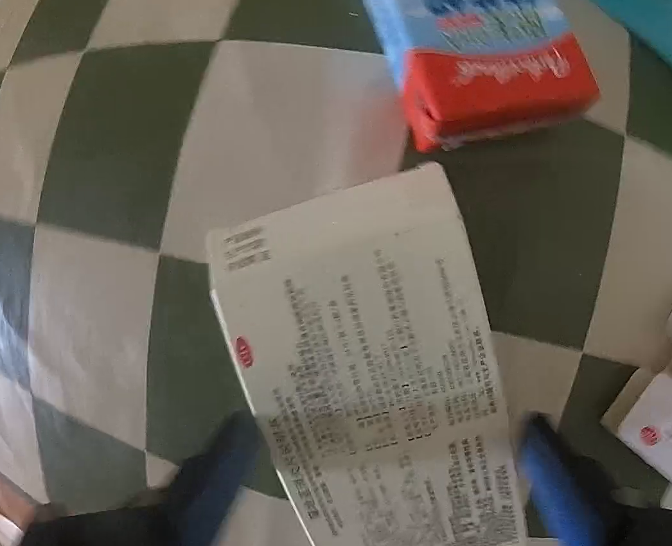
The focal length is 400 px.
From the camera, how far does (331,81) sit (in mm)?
124

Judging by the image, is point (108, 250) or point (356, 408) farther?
point (108, 250)

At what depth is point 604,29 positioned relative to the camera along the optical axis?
0.11 metres

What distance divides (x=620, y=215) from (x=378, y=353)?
101 mm

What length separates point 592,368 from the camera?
4.63 inches

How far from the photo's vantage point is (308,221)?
0.299ft

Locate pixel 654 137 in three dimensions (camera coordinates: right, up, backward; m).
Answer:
(0.119, 0.057, -0.107)

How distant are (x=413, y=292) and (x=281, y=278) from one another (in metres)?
0.03

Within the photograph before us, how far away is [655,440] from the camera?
0.10 m

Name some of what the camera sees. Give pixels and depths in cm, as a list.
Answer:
- checkered table (95, 143): 13.5 cm
- cream box (378, 387): 8.9 cm

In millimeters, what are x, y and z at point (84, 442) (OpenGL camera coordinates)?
(-123, -75, -146)

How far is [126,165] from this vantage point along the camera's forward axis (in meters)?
0.13

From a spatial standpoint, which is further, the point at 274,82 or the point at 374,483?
the point at 274,82

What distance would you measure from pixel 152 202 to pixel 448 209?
0.346 ft

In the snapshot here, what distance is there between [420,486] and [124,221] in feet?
0.45

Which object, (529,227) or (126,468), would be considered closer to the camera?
(529,227)

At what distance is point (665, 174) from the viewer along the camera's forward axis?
10.8cm

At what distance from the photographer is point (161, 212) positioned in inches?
5.24
